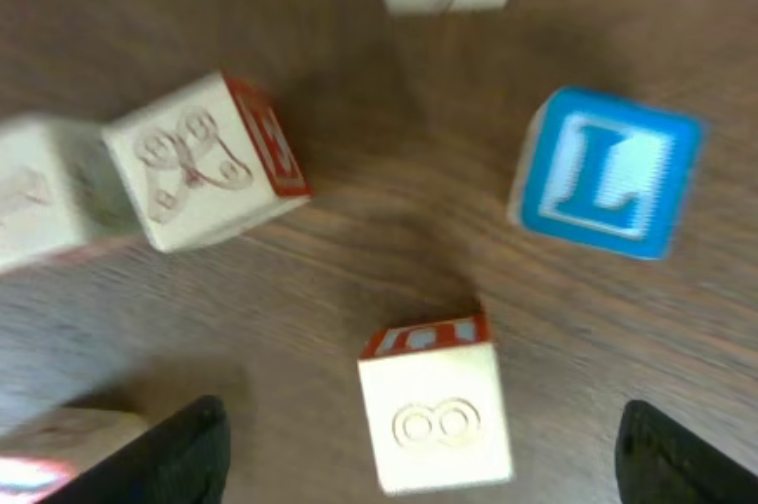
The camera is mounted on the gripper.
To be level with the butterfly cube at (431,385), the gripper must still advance 24 mm.
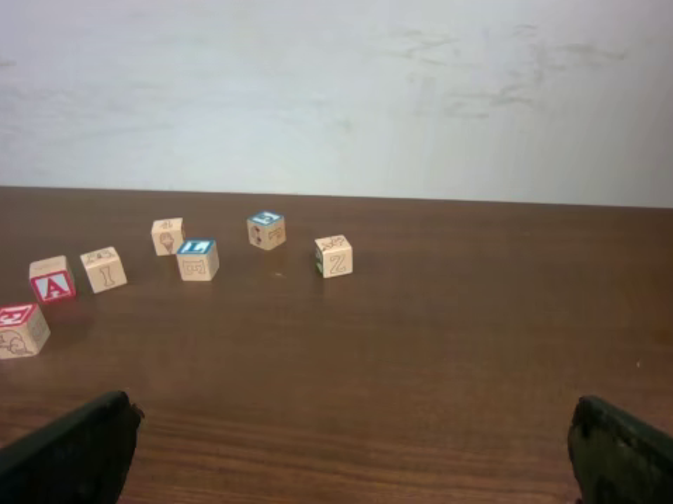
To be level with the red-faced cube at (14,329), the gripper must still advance 214 mm.
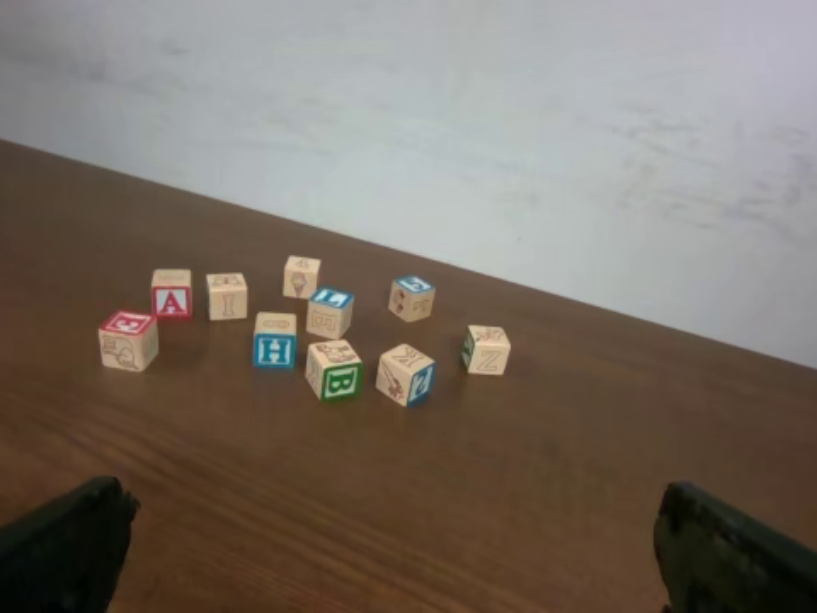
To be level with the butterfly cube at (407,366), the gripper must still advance 269 mm.
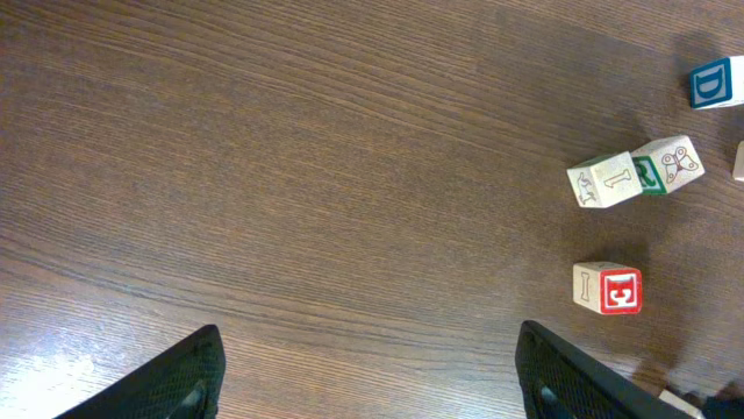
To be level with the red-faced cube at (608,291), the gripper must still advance 134 mm.
